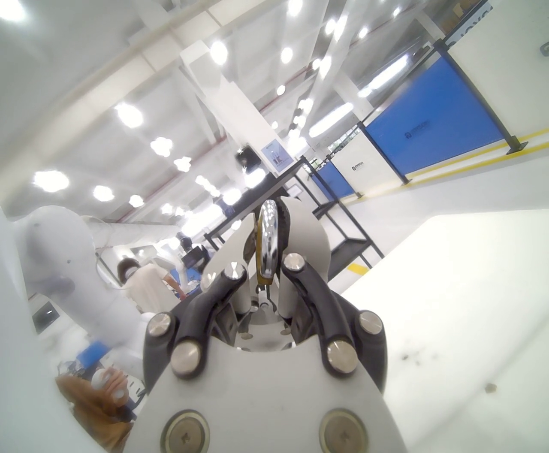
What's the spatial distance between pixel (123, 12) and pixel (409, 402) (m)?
4.95
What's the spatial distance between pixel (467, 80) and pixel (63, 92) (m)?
5.52
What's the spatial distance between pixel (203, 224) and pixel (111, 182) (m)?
2.73
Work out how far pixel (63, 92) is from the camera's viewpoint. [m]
3.19
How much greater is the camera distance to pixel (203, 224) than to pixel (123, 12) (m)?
3.93
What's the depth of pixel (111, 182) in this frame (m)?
5.08
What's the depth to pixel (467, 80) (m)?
1.63
